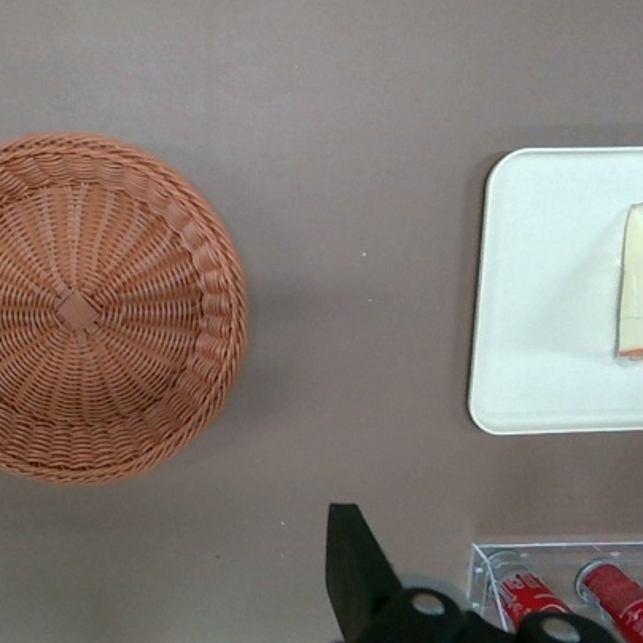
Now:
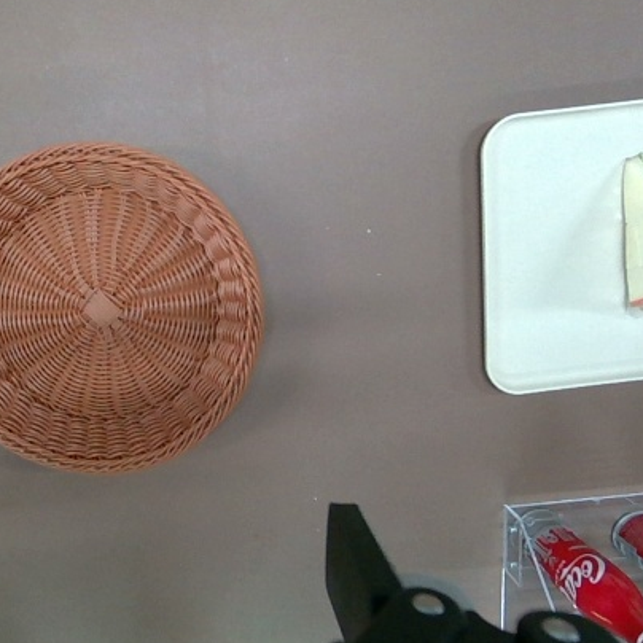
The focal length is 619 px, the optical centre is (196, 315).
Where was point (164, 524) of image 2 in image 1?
[124, 537]
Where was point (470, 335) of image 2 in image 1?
[456, 370]
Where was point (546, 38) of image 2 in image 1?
[565, 73]
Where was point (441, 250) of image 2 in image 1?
[436, 281]
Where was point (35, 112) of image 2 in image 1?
[25, 94]
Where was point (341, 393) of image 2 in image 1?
[319, 418]
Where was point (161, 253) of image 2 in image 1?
[146, 258]
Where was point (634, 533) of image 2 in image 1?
[598, 584]
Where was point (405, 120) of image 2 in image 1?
[412, 142]
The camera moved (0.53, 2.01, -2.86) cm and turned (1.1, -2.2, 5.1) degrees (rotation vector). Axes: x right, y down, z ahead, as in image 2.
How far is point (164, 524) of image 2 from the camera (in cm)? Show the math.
Match in image 1: (124, 537)
Lens distortion: small
Without the rotation = (124, 537) rotated by (-1.1, 2.2, -5.1) degrees = (168, 554)
Parallax in y = 554 - 524 = 30 px
Pixels from centre = 554 - 315 = 239 px
Depth = (focal length * move down - pixels from centre * move ahead) / parallax = (619 * 2.01 - 239 * (-2.86)) / 30 = (1244.19 - (-683.54)) / 30 = 1927.73 / 30 = 64.3 cm
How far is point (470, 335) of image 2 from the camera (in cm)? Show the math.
Match in image 1: (456, 370)
Lens distortion: small
Without the rotation = (456, 370) rotated by (-1.1, 2.2, -5.1) degrees = (489, 358)
Parallax in y = 358 - 335 = 23 px
Pixels from centre = 358 - 315 = 43 px
Depth = (focal length * move down - pixels from centre * move ahead) / parallax = (619 * 2.01 - 43 * (-2.86)) / 23 = (1244.19 - (-122.98)) / 23 = 1367.17 / 23 = 59.4 cm
